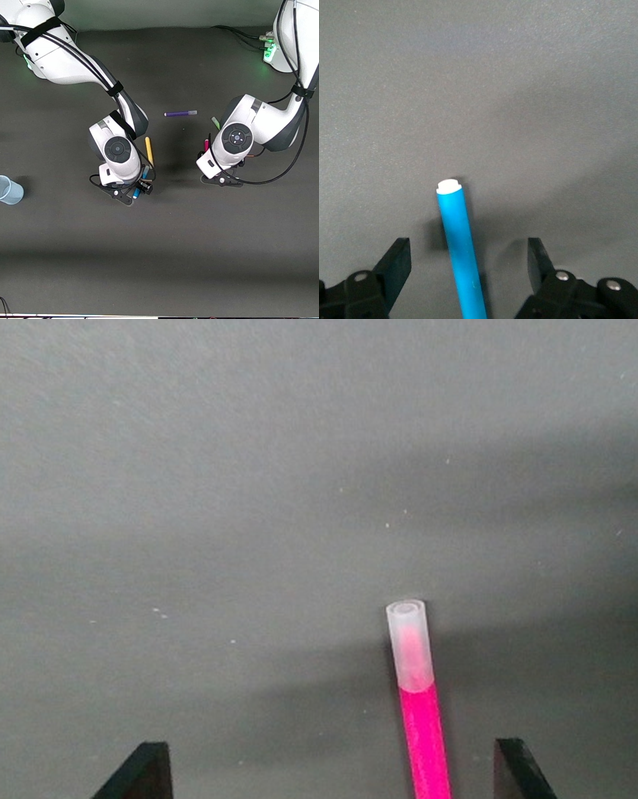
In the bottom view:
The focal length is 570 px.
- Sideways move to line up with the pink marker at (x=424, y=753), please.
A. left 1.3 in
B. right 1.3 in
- B
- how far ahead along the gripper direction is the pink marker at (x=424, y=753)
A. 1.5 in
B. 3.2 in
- B
